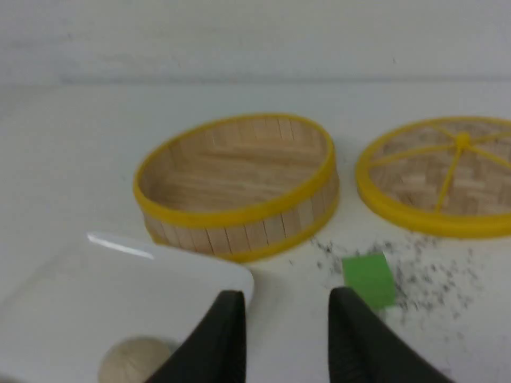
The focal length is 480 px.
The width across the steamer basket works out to 19.9 cm.
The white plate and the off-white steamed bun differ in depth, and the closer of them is the off-white steamed bun.
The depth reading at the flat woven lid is 47.7 cm.
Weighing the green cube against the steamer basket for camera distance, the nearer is the green cube.
